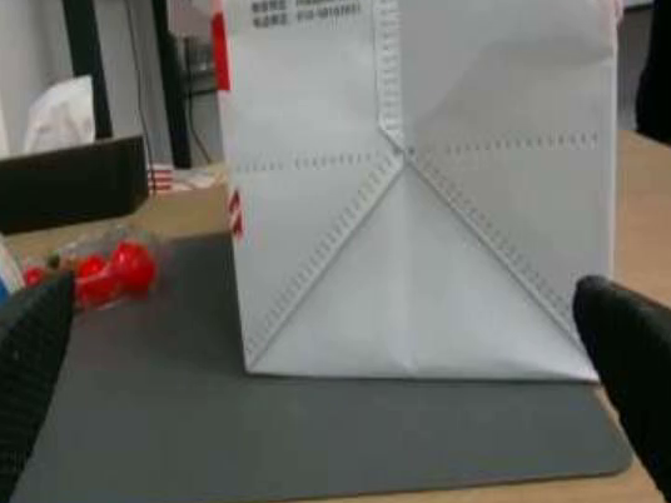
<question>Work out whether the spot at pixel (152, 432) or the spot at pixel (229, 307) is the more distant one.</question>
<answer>As for the spot at pixel (152, 432) and the spot at pixel (229, 307), the farther away is the spot at pixel (229, 307).</answer>
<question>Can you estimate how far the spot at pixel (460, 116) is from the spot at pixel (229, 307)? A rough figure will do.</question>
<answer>The estimated distance from the spot at pixel (460, 116) to the spot at pixel (229, 307) is 0.22 m.</answer>
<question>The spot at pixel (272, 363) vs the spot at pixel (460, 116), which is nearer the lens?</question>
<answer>Between the spot at pixel (272, 363) and the spot at pixel (460, 116), the one that comes first in depth is the spot at pixel (460, 116).</answer>
